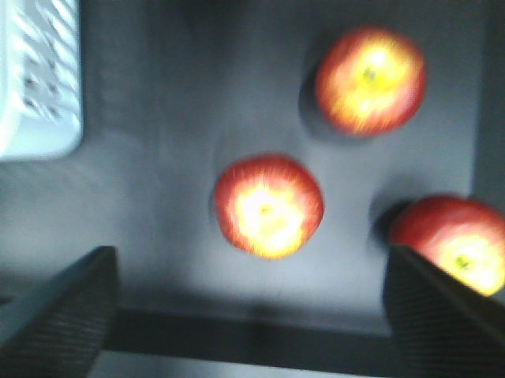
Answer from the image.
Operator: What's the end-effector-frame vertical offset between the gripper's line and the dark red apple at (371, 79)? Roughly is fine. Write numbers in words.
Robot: Up by forty-one millimetres
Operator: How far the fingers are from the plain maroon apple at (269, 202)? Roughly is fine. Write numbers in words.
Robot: One hundred thirty-two millimetres
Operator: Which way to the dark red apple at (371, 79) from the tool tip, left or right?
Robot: Right
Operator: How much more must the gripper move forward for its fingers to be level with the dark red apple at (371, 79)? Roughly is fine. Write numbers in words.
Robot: One hundred sixty millimetres
